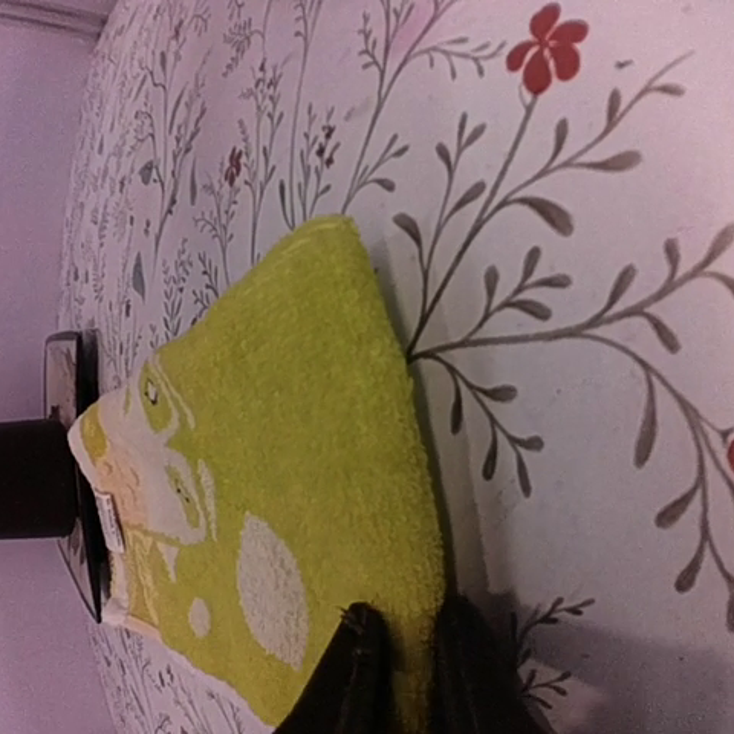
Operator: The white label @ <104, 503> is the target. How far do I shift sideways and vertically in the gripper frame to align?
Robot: Go 6.1 inches to the left and 3.1 inches down.
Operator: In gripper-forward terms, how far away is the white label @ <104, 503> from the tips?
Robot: 4.4 inches.
